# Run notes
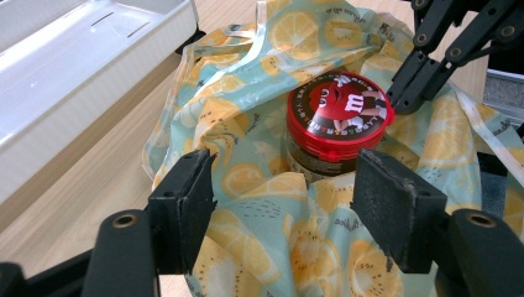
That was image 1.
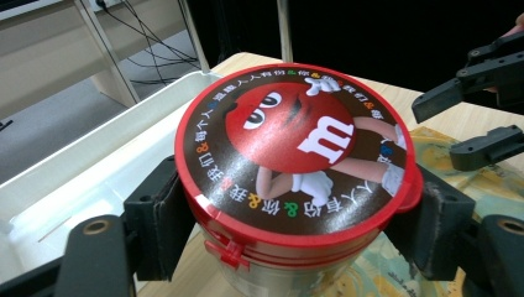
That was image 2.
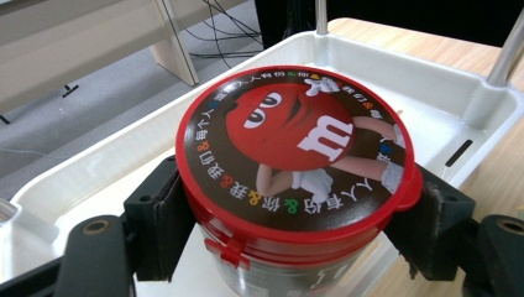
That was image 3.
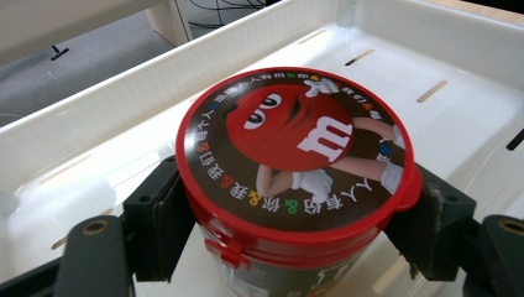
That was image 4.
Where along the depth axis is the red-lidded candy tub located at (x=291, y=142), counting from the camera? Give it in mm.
75 millimeters
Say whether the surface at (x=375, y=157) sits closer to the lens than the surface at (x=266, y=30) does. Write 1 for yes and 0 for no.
1
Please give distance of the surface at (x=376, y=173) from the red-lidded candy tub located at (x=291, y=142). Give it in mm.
24 millimeters
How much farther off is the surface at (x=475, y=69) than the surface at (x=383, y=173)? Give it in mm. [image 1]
204 millimeters
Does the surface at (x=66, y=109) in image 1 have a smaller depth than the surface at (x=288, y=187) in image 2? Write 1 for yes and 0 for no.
0
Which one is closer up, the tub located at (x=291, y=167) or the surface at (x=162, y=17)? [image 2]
The tub located at (x=291, y=167)
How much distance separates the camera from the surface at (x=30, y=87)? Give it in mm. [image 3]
1157 millimeters
